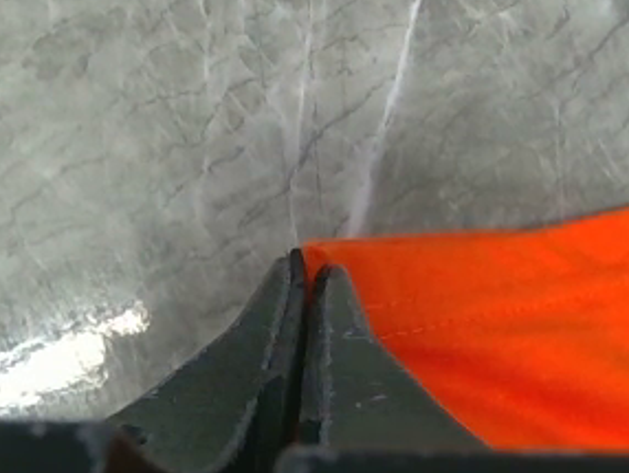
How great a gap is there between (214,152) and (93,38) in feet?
0.141

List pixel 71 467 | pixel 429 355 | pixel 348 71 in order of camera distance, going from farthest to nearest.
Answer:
pixel 348 71, pixel 429 355, pixel 71 467

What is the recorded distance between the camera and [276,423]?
0.278ft

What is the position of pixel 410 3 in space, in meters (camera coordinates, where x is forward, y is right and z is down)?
(0.234, 0.026, -0.065)

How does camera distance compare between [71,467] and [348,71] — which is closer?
[71,467]

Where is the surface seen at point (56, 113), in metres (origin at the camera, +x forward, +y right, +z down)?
(0.220, -0.066, -0.032)

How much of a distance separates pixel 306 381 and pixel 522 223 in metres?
0.150

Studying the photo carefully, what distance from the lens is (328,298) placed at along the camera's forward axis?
0.125 metres

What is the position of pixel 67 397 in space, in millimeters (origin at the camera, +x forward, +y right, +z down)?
(217, -61, 39)

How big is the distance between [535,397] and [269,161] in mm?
90

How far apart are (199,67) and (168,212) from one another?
0.039 m

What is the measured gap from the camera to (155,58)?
8.82 inches

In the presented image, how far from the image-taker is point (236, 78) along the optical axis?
22.7cm

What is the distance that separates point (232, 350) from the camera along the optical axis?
103mm

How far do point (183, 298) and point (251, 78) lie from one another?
60 millimetres

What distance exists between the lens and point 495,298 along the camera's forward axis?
0.711 ft

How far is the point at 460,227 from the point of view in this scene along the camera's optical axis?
23.3 centimetres

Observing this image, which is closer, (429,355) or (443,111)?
(429,355)

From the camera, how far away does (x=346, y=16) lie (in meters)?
0.231

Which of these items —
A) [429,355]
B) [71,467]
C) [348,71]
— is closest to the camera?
[71,467]

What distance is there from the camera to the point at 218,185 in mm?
225

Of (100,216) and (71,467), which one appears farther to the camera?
(100,216)

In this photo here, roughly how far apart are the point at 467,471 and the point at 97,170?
19.9 cm
